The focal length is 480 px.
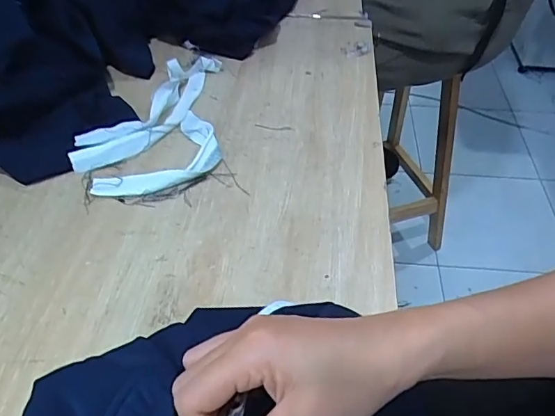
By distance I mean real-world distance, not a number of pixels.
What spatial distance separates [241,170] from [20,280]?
0.760ft

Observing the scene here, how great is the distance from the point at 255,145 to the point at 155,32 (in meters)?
0.27

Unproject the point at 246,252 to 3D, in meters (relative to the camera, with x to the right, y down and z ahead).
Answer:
(-0.028, 0.040, 0.442)

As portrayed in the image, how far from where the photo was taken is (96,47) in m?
0.57

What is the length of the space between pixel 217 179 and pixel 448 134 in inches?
30.53

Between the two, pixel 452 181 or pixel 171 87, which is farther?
pixel 452 181

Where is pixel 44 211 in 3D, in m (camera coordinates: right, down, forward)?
(-0.226, 0.004, 0.469)

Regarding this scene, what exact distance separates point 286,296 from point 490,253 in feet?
3.87

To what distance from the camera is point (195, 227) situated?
459 millimetres

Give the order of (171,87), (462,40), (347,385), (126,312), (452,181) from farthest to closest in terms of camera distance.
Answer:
(452,181), (462,40), (171,87), (126,312), (347,385)

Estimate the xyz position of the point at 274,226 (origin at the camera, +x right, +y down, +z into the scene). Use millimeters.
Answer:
(-3, 18, 462)

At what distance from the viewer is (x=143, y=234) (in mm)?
450

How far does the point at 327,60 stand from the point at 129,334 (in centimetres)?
44.3

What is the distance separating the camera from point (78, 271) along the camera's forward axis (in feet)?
1.39

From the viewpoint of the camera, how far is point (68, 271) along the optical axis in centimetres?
42.3

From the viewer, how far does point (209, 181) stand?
50.0 cm

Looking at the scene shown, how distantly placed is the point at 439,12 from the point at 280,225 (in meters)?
0.53

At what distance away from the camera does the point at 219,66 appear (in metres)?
0.63

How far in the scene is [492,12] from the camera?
2.765ft

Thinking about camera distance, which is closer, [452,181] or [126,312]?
[126,312]

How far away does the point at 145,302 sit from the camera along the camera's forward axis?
404 millimetres

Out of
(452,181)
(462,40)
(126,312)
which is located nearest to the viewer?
(126,312)

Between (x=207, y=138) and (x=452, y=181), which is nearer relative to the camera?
(x=207, y=138)
